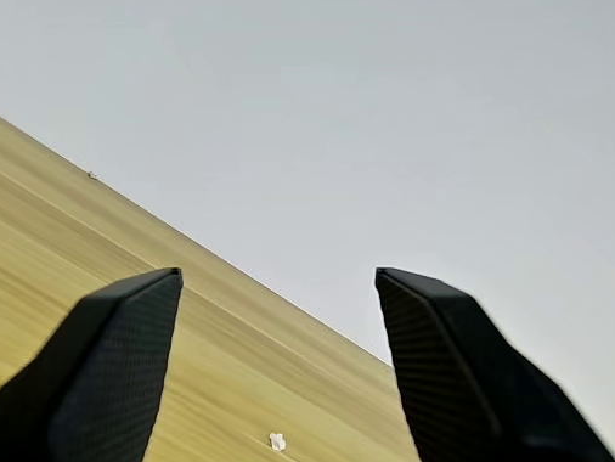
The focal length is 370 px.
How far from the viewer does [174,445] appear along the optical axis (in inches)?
9.99

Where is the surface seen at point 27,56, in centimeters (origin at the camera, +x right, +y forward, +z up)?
(-41.3, 52.2, 25.7)

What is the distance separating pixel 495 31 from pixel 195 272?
1.755 ft

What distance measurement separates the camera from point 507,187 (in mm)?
592

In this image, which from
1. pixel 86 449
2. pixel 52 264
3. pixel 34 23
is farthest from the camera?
pixel 34 23

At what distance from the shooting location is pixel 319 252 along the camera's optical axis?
614mm

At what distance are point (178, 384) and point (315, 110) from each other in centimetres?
41.5

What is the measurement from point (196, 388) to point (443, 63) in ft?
1.71

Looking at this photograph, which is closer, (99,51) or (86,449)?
(86,449)

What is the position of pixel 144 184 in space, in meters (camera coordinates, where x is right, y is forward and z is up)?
(-0.261, 0.574, 0.075)

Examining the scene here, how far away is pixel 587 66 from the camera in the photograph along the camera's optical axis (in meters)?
0.55

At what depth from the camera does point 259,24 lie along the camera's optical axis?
20.47 inches

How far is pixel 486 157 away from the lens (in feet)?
1.90

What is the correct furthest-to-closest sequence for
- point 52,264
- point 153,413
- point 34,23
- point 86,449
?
point 34,23, point 52,264, point 153,413, point 86,449

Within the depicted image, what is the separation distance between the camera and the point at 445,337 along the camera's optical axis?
6.5 cm

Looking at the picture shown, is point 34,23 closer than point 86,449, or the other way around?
point 86,449

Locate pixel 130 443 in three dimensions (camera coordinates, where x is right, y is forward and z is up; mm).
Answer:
(-37, 73, -44)

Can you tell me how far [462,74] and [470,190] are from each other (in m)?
0.17

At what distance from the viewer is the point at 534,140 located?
22.57 inches

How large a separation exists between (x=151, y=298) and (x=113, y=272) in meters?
0.36

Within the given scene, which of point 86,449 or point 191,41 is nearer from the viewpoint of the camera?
point 86,449

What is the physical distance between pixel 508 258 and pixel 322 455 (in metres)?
0.45

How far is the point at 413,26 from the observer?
1.722 feet
